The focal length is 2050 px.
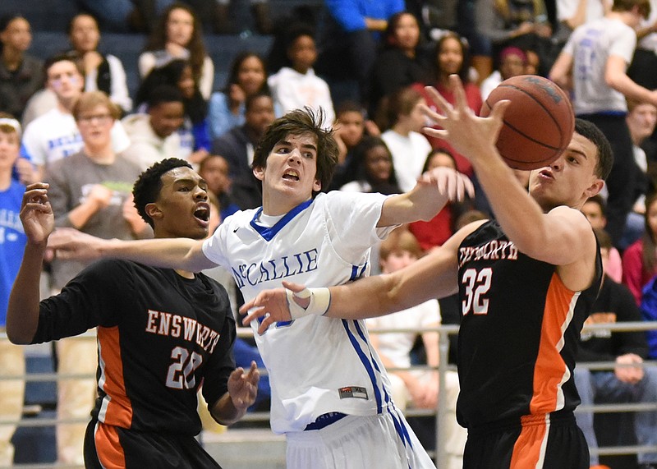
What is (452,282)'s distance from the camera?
863cm

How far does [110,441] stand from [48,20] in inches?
559

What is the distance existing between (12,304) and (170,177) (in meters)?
1.36

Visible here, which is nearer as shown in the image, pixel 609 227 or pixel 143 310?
pixel 143 310

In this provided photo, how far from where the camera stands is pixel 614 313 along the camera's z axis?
14609 mm

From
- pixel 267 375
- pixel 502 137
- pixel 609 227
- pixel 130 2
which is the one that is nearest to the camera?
pixel 502 137

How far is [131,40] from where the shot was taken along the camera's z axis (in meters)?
21.4

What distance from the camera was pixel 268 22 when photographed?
2276cm

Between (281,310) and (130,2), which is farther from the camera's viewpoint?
(130,2)

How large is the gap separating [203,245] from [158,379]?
2.07 ft

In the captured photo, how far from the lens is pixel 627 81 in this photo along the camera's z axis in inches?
662

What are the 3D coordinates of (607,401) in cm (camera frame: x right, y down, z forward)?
(193, 116, 1421)

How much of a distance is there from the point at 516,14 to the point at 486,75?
1.90 meters

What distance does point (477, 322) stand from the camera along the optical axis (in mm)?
7939

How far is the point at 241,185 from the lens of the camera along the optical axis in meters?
16.2

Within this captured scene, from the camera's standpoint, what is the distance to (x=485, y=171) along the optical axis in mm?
6793

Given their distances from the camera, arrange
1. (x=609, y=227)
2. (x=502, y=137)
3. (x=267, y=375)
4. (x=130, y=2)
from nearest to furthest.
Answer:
1. (x=502, y=137)
2. (x=267, y=375)
3. (x=609, y=227)
4. (x=130, y=2)

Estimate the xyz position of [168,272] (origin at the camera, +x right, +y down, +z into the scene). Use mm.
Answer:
(-726, 172, 9317)

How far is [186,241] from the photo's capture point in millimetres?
9208

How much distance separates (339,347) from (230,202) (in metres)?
7.46

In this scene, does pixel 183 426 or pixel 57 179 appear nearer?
pixel 183 426

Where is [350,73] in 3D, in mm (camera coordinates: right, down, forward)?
(224, -1660, 21128)

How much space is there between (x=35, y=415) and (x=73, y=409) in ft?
4.51
